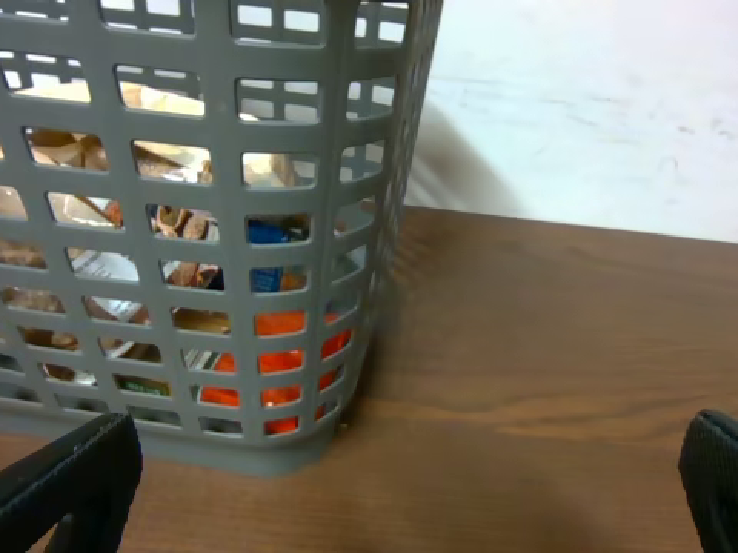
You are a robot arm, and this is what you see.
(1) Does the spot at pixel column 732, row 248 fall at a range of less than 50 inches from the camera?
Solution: Yes.
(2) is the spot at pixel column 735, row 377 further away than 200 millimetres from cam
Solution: Yes.
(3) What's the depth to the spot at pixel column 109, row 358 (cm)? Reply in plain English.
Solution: The range from the camera to the spot at pixel column 109, row 358 is 23.1 centimetres.
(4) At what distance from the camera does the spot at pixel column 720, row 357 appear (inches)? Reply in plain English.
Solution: The spot at pixel column 720, row 357 has a depth from the camera of 15.3 inches.
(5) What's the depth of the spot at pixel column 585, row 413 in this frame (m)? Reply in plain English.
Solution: The spot at pixel column 585, row 413 is at a depth of 0.331 metres.
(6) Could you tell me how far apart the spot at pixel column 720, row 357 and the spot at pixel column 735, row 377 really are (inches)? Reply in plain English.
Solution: In the real scene, the spot at pixel column 720, row 357 and the spot at pixel column 735, row 377 are separated by 1.0 inches, point to point.
